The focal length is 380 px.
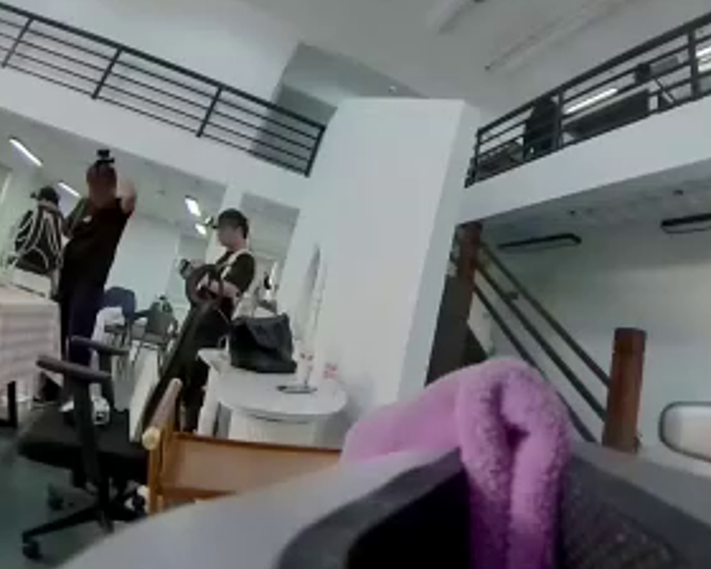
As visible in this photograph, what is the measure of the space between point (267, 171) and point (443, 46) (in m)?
3.463

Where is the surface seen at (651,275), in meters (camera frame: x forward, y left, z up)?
(2.616, -2.502, 0.047)

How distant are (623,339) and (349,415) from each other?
4.909ft

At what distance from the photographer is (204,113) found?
15.437 feet

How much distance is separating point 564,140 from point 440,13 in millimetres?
3320

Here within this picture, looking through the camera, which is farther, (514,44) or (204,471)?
(514,44)

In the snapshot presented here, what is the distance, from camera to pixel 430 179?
1.484m

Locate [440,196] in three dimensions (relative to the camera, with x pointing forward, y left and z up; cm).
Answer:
(135.4, -29.7, 32.1)

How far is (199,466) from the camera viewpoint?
76.6cm

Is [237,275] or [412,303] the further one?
[237,275]

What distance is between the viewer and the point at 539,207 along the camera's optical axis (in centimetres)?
276.2

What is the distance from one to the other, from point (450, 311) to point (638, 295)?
8.248 feet

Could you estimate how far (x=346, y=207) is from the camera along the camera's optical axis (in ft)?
8.633

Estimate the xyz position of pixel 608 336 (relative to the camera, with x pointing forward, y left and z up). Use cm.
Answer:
(293.5, -223.9, -52.2)

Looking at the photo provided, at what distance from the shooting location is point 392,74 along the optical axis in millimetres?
5346

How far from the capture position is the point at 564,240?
3074 millimetres

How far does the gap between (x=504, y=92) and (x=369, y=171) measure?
15.507 feet

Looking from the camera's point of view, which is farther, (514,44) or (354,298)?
(514,44)

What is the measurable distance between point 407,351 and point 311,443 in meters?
0.426

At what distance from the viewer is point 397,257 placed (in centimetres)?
157.0

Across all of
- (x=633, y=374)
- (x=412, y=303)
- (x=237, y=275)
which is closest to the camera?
(x=412, y=303)

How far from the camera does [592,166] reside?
2201 mm

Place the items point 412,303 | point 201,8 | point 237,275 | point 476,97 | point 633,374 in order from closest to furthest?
point 412,303 → point 633,374 → point 237,275 → point 201,8 → point 476,97
